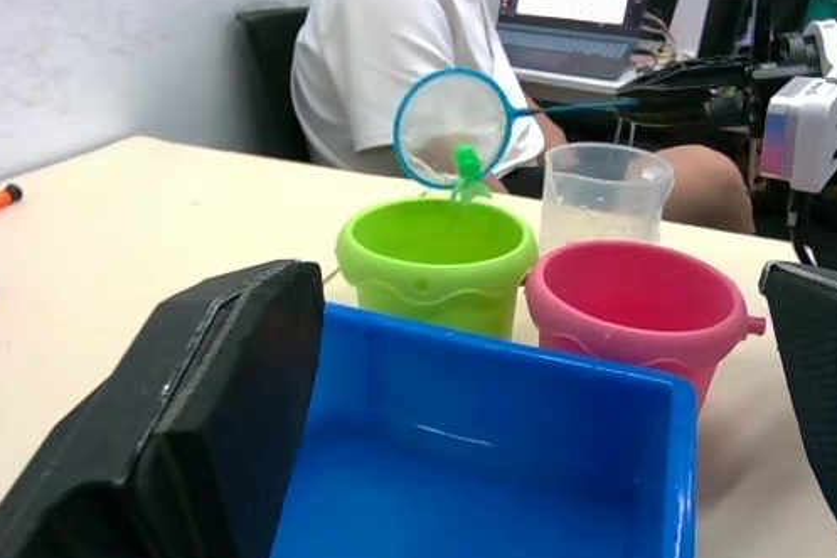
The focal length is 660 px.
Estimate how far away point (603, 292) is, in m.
0.372
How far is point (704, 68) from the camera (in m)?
0.347
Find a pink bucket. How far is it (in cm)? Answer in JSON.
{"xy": [623, 300], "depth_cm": 37.1}
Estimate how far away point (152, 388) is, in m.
0.062
